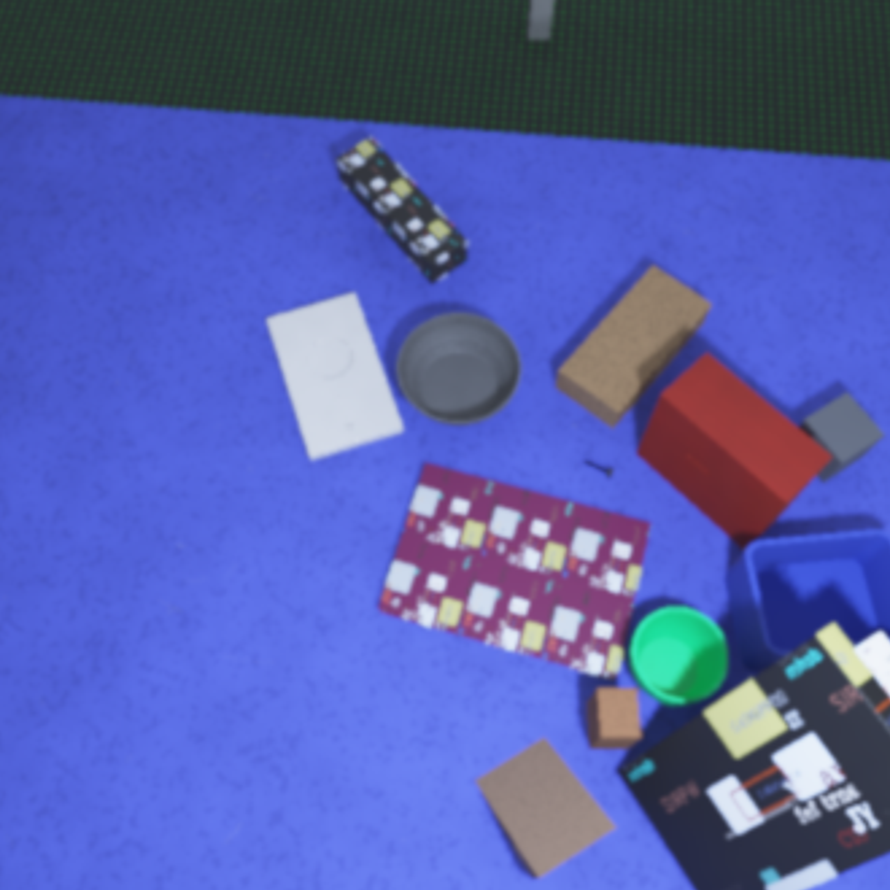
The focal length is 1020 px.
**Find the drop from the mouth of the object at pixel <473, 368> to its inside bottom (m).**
0.035

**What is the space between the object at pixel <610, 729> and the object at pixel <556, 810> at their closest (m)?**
0.023

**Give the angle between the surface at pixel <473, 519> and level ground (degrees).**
0

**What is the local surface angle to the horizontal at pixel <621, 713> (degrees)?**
0

